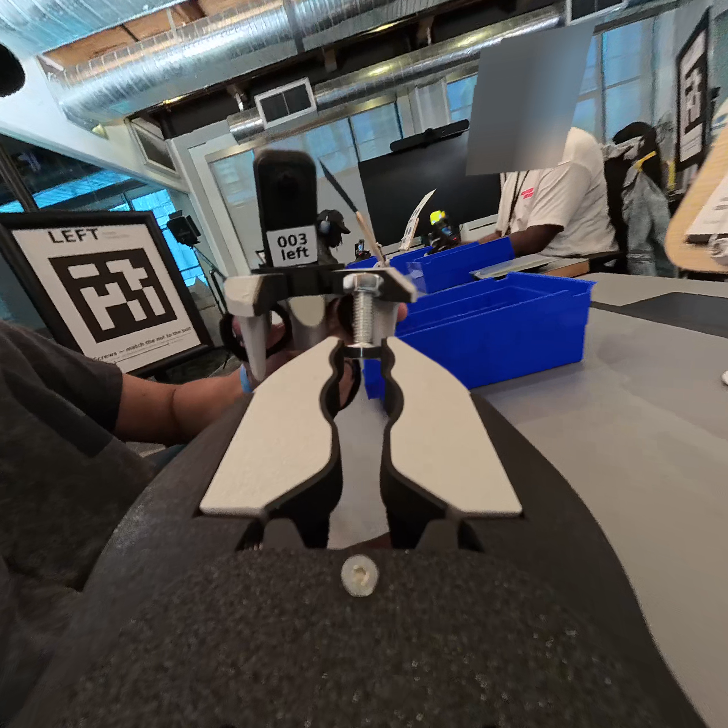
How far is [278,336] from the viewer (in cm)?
21.8

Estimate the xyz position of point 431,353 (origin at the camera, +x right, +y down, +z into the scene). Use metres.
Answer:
(0.084, -0.013, 0.379)

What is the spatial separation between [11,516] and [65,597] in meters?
0.074

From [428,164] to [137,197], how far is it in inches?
155.55

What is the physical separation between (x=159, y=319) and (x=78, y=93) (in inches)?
140.88

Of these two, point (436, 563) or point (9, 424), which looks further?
point (9, 424)

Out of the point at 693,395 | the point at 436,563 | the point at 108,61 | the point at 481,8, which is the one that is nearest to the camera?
the point at 436,563

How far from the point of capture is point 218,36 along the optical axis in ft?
8.139

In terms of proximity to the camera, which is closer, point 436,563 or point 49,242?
point 436,563

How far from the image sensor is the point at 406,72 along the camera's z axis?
12.147ft

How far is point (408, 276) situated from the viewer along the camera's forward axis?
158.9cm

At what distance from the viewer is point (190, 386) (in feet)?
1.470

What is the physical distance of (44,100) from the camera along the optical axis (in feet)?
8.160

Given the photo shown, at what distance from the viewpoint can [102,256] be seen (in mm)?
558

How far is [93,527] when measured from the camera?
0.873ft

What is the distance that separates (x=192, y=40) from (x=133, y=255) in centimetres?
320.6

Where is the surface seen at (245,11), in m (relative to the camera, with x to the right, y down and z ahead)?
(-0.939, -2.800, 2.429)
